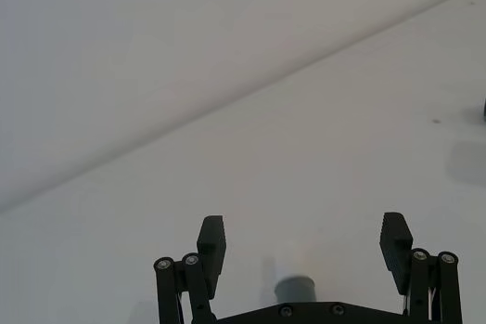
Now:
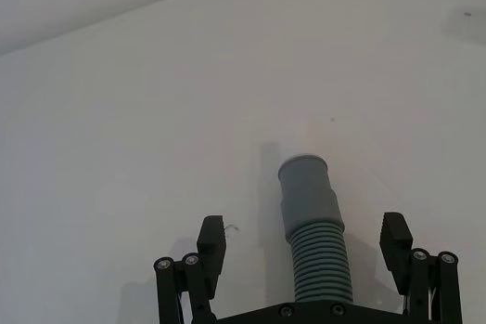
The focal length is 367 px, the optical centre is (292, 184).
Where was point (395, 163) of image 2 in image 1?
[369, 275]
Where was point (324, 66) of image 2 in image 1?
[310, 186]
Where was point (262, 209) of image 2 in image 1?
hidden
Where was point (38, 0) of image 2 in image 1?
[83, 139]
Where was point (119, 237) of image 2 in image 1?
out of view
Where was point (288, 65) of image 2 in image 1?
[282, 186]
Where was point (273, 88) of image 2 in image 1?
[269, 208]
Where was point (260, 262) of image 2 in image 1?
out of view
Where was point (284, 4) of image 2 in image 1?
[278, 127]
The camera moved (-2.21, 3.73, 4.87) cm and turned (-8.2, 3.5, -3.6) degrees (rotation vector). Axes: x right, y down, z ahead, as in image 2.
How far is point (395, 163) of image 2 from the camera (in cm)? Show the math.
In image 1: (369, 275)
Lens distortion: small
Corrected for the turn = (369, 275) rotated by (8.2, -3.5, 3.6) degrees = (340, 224)
Shift in y = 224 - 163 = 61 px
Pixels from centre = 224 - 184 = 40 px
Depth = (focal length * move down - pixels from centre * move ahead) / shift = (367 * 3.73 - 40 * 4.87) / 61 = (1368.91 - 194.8) / 61 = 1174.11 / 61 = 19.2 cm
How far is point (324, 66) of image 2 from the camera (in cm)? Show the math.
In image 1: (310, 186)
Lens distortion: small
Corrected for the turn = (310, 186) rotated by (8.2, -3.5, 3.6) degrees = (289, 134)
Shift in y = 134 - 66 = 68 px
Pixels from centre = 134 - 184 = -50 px
Depth = (focal length * move down - pixels from centre * move ahead) / shift = (367 * 3.73 - (-50) * 4.87) / 68 = (1368.91 - (-243.5)) / 68 = 1612.41 / 68 = 23.7 cm
